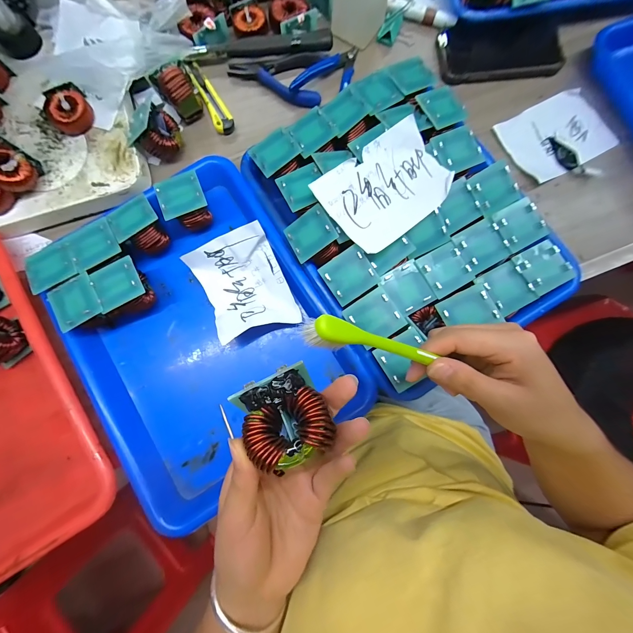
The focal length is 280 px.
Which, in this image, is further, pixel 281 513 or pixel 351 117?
pixel 351 117

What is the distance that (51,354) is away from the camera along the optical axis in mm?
286

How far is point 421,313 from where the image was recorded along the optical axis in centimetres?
28.0

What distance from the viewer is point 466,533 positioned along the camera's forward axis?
188mm

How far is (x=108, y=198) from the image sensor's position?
12.81 inches

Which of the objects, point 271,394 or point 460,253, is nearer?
point 271,394

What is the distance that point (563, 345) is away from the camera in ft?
1.65

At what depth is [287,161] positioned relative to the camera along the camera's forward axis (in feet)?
0.96

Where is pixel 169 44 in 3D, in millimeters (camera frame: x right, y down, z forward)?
(-178, -330, 336)

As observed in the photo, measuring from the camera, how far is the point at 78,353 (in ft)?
0.95

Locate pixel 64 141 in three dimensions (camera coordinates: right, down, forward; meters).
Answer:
(-0.299, -0.208, 0.329)

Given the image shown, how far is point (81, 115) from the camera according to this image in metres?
0.32

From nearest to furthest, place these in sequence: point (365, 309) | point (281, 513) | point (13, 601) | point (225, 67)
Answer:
point (281, 513) → point (365, 309) → point (225, 67) → point (13, 601)

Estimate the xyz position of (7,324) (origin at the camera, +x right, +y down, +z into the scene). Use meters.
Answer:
(-0.338, 0.009, 0.302)

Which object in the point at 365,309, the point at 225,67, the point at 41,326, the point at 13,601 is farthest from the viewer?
the point at 13,601

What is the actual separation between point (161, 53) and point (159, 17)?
49mm

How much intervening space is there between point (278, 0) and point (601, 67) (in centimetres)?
44.6

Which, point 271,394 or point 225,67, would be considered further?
point 225,67

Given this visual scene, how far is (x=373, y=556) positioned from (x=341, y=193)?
0.30 metres

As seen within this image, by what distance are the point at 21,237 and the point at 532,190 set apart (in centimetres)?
62.7

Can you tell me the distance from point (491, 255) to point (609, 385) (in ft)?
1.37

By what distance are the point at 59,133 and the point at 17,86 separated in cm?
8.5

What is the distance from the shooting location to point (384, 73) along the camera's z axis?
0.31m
